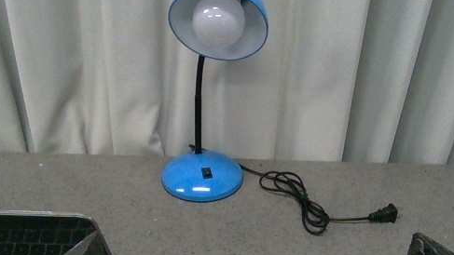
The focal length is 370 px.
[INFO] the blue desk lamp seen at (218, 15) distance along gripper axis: 35.9 centimetres
